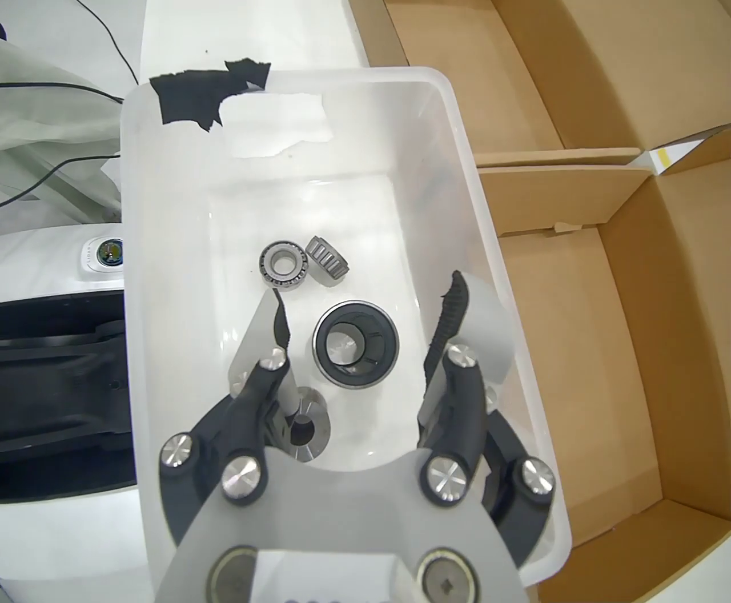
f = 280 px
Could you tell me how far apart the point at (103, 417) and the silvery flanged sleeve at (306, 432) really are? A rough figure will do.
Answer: Roughly 51 cm
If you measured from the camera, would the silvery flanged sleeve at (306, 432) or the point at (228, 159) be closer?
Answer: The silvery flanged sleeve at (306, 432)
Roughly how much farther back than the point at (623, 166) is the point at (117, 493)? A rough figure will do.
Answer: Roughly 14 cm
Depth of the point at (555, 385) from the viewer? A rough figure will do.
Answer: Roughly 23 cm
